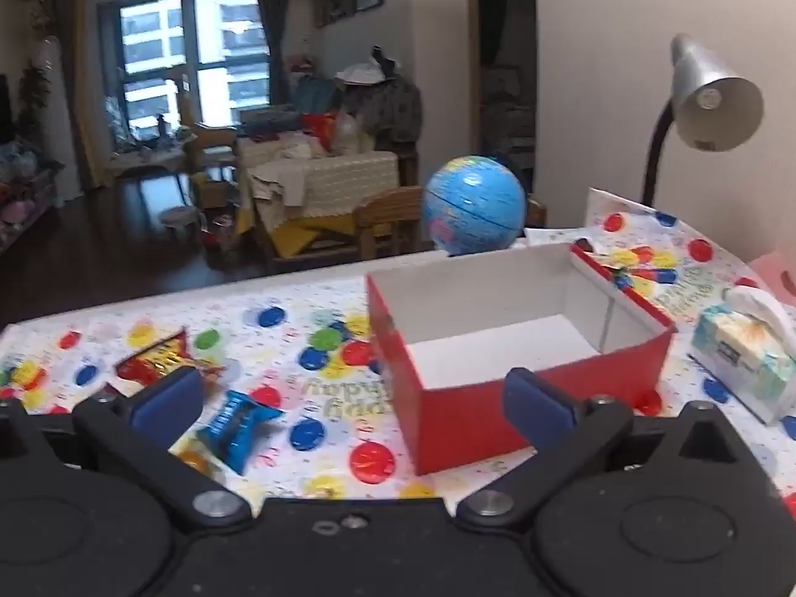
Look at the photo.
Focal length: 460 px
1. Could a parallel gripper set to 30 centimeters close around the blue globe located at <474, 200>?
yes
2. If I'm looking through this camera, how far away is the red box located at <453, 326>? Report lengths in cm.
about 57.4 centimeters
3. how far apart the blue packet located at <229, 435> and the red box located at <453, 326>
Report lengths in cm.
about 30.7 centimeters
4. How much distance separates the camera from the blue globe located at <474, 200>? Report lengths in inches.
about 21.5 inches
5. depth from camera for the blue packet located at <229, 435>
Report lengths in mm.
about 405 millimeters
